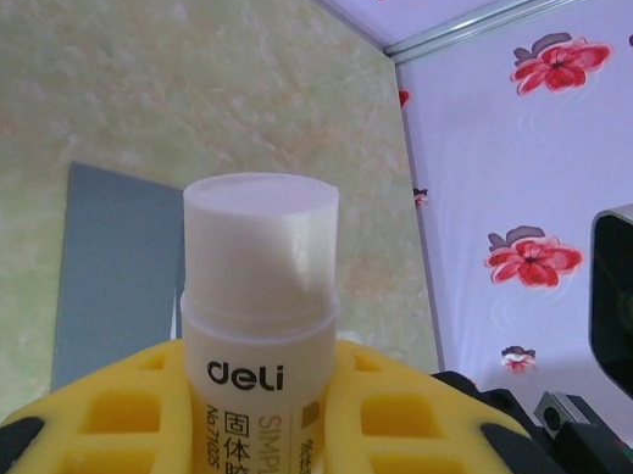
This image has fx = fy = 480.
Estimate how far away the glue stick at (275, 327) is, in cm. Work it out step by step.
Actual size ≈ 2.2 cm
Opposite edges: (182, 327), (334, 328)
Apparent size = √((334 - 182)² + (328 - 327)²) = 152 px
Depth = focal length · actual size / apparent size = 480 · 2.2 / 152 = 6.9 cm
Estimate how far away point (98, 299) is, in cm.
30.1
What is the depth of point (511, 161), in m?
0.696
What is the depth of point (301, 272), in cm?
6.5
